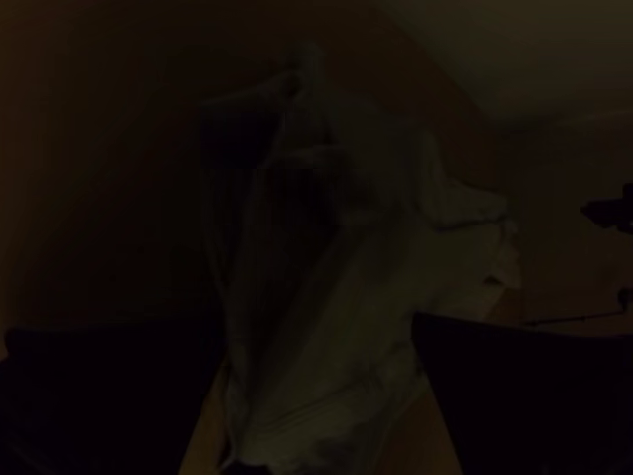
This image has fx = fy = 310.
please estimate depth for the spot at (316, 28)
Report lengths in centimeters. 19.1cm
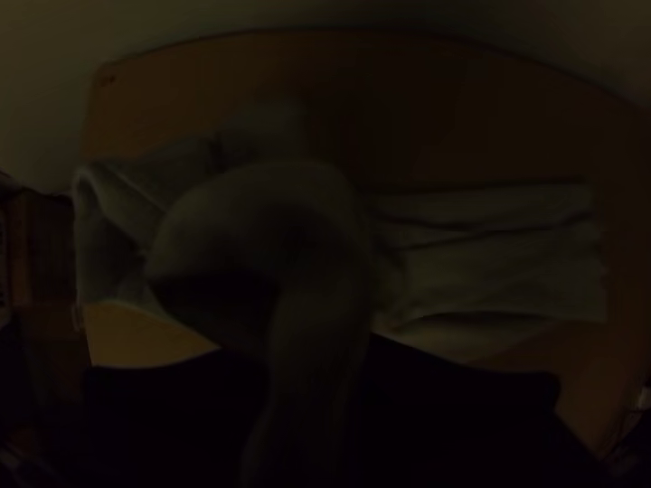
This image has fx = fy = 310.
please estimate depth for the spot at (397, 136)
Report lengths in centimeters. 30.9cm
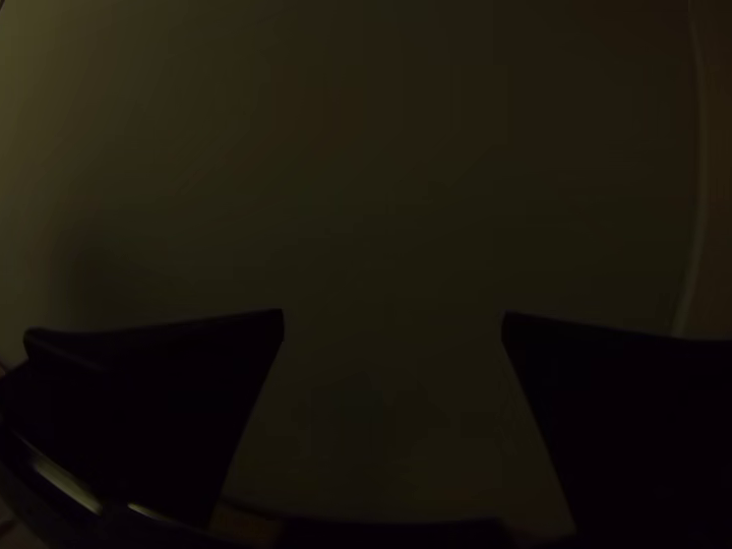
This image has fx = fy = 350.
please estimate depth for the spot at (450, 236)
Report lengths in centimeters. 41.3cm
